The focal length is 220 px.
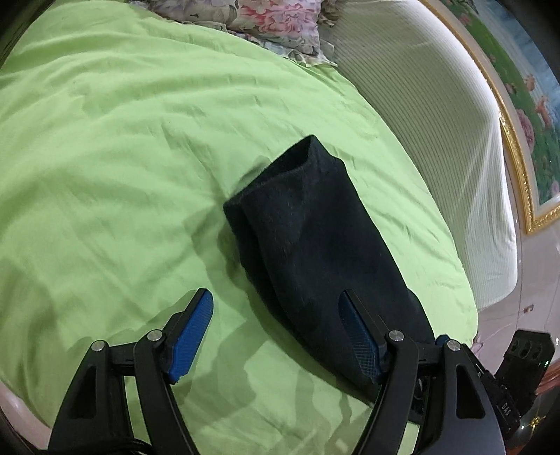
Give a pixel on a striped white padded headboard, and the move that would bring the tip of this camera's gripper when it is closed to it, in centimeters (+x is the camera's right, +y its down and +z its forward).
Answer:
(430, 114), offset (38.5, -33.0, 24.3)

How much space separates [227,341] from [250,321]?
22mm

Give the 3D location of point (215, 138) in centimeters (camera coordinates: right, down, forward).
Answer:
(-5.2, -8.3, 16.9)

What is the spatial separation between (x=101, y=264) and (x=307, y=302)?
0.438 feet

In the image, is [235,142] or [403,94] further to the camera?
[403,94]

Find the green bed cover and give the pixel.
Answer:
[123, 158]

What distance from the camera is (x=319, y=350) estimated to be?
0.15 meters

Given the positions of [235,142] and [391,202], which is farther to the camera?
[391,202]

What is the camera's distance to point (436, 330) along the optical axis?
332mm

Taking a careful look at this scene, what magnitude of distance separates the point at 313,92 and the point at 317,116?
8.1 centimetres

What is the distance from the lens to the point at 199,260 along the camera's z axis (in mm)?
132

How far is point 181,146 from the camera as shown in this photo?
0.15 meters

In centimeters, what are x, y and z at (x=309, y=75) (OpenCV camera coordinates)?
(7.0, -32.6, 35.5)

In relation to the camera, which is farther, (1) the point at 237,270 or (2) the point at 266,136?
(2) the point at 266,136

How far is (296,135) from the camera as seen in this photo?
0.24 meters

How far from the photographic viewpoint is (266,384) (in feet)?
0.41

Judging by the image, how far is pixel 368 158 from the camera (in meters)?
0.35

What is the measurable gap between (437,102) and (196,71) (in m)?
0.53

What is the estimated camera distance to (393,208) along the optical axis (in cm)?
34.8
